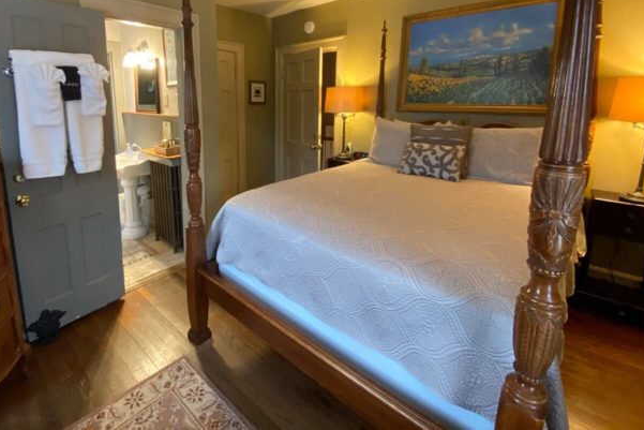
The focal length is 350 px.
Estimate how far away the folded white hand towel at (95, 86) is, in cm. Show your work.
Endpoints: (93, 63), (95, 115)
True size ≈ 29.8 cm
Size in the image = √((95 − 93)² + (115 − 63)²) = 52 px
Distance from the camera = focal length × true size / size in the image = 350 × 29.8 / 52 = 200.6 cm
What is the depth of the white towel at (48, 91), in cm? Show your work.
Endpoints: (45, 63), (45, 126)
True size ≈ 32.1 cm
Size in the image = 126 − 63 = 63 px
Distance from the camera = focal length × true size / size in the image = 350 × 32.1 / 63 = 178.3 cm
